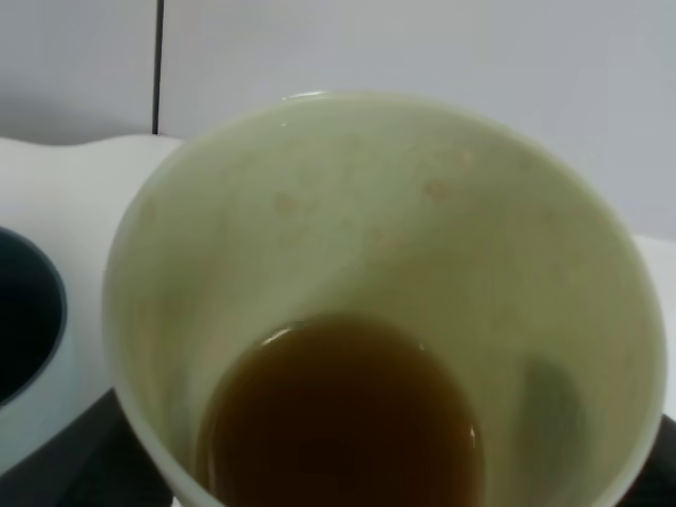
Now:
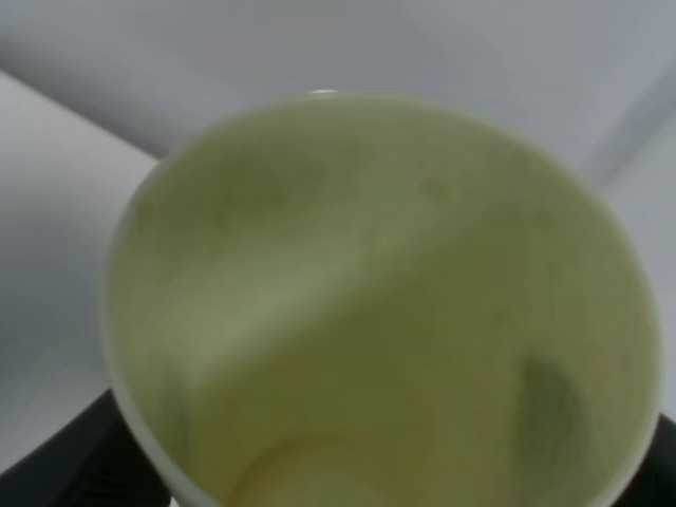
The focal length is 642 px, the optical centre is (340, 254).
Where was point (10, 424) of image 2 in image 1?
out of view
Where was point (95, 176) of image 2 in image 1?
out of view
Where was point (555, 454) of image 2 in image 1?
on the gripper
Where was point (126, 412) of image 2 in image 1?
on the gripper
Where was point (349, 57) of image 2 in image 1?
out of view
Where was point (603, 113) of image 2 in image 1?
out of view
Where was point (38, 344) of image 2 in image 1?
out of view
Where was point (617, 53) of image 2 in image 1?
out of view
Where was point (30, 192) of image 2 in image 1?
out of view
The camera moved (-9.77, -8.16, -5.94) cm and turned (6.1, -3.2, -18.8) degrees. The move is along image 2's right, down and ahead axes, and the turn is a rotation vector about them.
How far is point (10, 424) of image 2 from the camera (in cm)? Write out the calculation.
Match in image 1: out of view, so can't triangulate
Estimated depth ~ 30.6 cm
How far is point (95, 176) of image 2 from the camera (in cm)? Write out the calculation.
Match in image 1: out of view, so can't triangulate
Estimated depth ~ 39.4 cm
